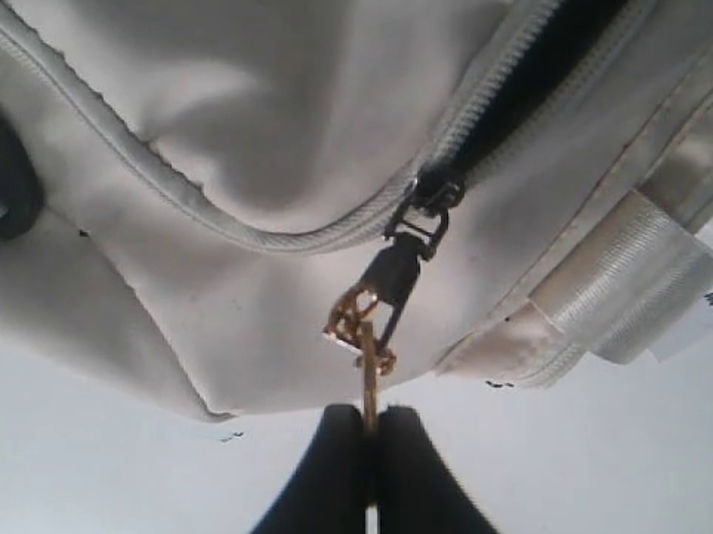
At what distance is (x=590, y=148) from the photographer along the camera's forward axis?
0.173 metres

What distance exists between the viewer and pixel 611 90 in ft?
0.539

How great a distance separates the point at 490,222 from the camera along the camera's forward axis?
0.581 ft

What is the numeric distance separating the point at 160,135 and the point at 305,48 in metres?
0.037

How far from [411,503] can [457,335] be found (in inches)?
4.29

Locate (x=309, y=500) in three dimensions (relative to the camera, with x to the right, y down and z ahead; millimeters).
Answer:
(-5, 28, 86)

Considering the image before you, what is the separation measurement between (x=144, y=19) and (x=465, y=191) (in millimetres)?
79

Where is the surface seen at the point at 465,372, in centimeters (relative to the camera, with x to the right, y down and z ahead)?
(3.0, 2.9, 19.9)

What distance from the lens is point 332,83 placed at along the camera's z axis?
0.160 metres

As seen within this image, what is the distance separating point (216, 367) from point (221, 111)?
70 millimetres

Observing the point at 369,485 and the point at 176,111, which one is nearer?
the point at 369,485

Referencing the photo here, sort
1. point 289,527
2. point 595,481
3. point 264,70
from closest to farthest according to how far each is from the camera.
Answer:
point 289,527, point 264,70, point 595,481

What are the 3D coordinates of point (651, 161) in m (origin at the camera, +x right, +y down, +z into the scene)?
(0.071, -0.025, 0.176)

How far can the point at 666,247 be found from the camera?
0.175 meters

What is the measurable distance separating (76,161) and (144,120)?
43 mm

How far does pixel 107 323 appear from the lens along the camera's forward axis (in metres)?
0.197

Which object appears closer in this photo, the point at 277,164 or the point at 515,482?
the point at 277,164

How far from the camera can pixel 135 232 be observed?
0.655ft

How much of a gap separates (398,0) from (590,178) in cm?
6.3

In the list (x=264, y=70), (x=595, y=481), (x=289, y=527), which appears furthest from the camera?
(x=595, y=481)

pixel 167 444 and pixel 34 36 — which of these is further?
pixel 167 444

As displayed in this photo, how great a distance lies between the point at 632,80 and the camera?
165mm

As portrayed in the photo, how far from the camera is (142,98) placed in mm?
160
